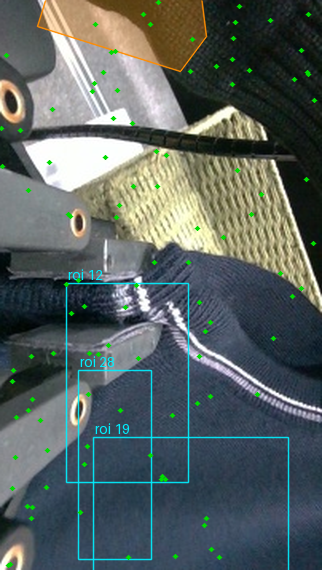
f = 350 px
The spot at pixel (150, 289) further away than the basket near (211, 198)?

no

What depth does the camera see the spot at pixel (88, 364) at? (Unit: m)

Close to 0.079 metres.

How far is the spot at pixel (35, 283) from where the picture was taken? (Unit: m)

The depth is 0.090 metres.

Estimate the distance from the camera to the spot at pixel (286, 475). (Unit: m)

I'd say 0.170 metres.

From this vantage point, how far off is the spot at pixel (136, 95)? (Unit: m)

Looks like 1.374 metres.

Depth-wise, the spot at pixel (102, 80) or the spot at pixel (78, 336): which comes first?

The spot at pixel (78, 336) is nearer.

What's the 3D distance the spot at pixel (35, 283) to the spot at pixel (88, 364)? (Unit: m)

Somewhere around 0.027 metres.

